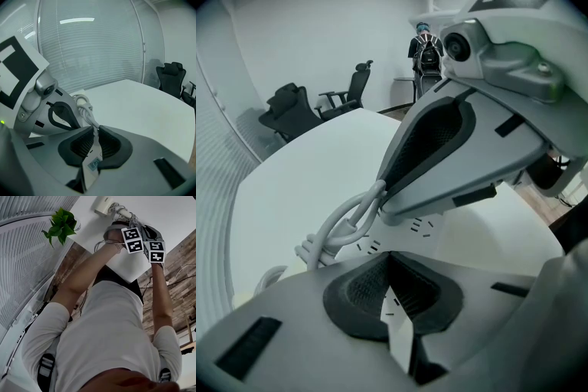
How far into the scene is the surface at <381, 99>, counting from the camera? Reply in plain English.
Roughly 73.9 in from the viewpoint.

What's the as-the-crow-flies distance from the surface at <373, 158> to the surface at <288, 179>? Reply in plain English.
Best guess: 8.3 in.

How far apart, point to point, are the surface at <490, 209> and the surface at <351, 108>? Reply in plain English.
It comes to 74.5 in.

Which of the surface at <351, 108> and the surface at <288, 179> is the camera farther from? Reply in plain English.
Probably the surface at <351, 108>.

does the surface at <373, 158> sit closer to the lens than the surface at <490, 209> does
No

